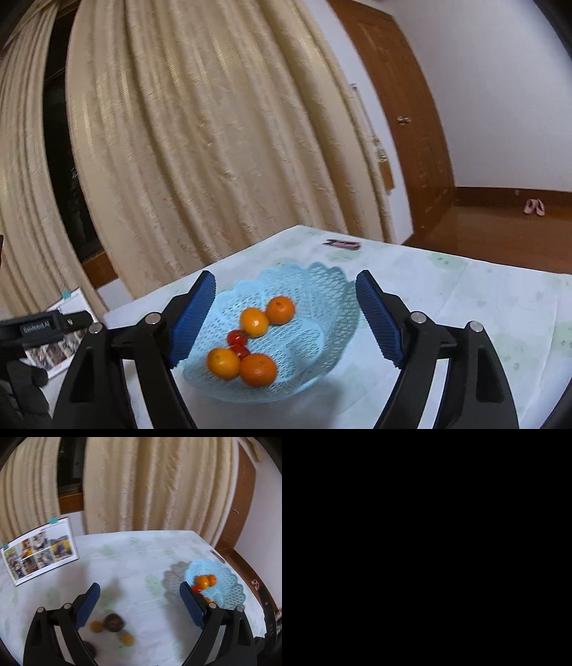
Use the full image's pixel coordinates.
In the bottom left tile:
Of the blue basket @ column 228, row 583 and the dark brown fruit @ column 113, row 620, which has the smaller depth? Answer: dark brown fruit
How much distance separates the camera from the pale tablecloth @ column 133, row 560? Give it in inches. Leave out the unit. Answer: 13.5
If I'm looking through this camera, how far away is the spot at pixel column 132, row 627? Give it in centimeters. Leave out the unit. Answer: 18.4
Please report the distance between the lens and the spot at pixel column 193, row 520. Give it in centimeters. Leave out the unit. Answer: 79.3
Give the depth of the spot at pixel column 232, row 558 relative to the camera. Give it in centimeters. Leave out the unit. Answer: 178.7
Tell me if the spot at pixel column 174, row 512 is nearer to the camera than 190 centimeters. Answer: yes
